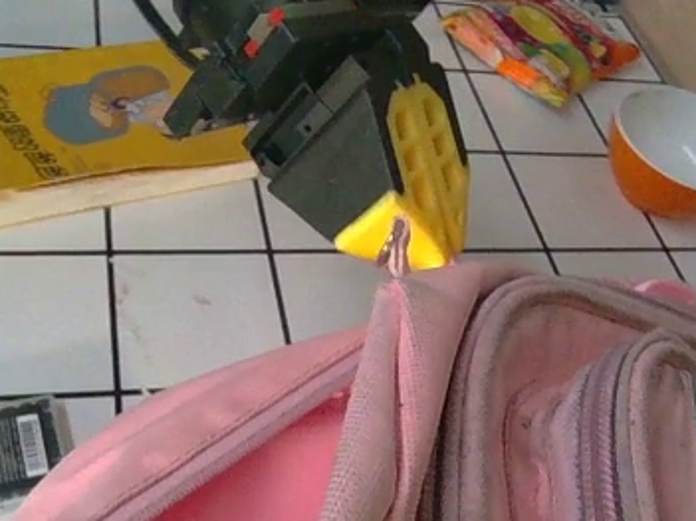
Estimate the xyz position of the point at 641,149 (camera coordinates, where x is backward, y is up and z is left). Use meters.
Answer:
(-0.636, 0.084, -0.226)

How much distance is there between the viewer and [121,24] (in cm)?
61.9

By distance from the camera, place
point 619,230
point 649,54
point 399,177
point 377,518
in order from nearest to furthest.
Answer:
point 377,518 → point 399,177 → point 619,230 → point 649,54

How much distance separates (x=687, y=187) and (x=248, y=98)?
0.39 metres

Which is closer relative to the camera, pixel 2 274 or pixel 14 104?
pixel 2 274

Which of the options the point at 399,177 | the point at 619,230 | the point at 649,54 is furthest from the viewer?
the point at 649,54

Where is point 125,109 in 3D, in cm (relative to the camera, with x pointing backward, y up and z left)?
(-53.1, 10.1, 15.0)

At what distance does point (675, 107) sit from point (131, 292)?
44.3 cm

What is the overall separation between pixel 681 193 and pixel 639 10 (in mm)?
341

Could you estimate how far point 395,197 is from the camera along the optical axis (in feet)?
0.87

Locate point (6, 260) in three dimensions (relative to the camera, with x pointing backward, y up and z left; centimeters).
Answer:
(-44.7, 0.0, 20.0)

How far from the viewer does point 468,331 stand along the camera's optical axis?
145 mm

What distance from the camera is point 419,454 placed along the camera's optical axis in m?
0.11

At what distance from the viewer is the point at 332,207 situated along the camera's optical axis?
280mm

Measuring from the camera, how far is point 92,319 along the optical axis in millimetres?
435

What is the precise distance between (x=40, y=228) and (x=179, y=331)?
0.11 m

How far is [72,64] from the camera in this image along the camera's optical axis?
0.55 metres

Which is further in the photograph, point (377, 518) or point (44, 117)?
point (44, 117)

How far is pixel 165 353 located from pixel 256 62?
0.736 feet

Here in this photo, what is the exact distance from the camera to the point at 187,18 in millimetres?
295

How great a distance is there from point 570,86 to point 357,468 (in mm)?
626

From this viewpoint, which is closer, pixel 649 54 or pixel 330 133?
pixel 330 133

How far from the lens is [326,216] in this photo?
11.11 inches
